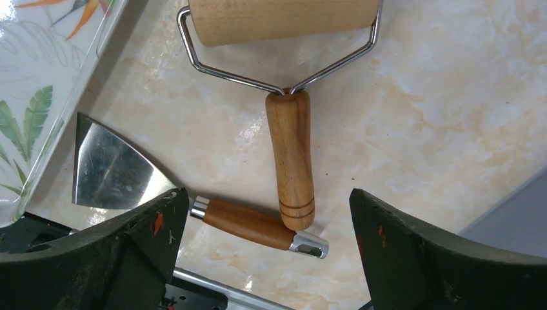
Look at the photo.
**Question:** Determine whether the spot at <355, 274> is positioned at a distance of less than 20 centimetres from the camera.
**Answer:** no

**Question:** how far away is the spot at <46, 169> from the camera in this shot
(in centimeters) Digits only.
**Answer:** 22.2

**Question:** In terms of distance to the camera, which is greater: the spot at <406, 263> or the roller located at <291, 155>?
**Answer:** roller located at <291, 155>

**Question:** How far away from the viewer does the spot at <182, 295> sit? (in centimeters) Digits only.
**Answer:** 30.1

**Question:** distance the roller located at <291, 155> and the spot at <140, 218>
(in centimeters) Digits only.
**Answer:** 11.4

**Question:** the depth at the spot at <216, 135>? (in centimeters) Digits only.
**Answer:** 21.5

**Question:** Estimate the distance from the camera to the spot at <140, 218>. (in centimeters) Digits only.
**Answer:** 10.0

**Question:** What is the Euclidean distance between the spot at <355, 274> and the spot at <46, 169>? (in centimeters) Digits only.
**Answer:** 30.6

